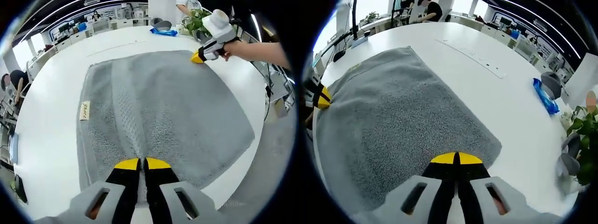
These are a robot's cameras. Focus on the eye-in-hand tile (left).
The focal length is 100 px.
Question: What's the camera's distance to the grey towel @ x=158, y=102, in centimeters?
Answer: 15.7 centimeters

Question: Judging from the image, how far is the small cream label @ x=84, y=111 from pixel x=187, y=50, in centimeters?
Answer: 40.1 centimeters

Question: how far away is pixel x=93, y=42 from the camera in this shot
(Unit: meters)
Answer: 0.437 meters

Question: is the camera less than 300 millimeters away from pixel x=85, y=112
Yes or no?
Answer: yes

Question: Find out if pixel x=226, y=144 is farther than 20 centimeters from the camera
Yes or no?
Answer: no

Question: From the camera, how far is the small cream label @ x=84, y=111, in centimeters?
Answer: 15.3 centimeters

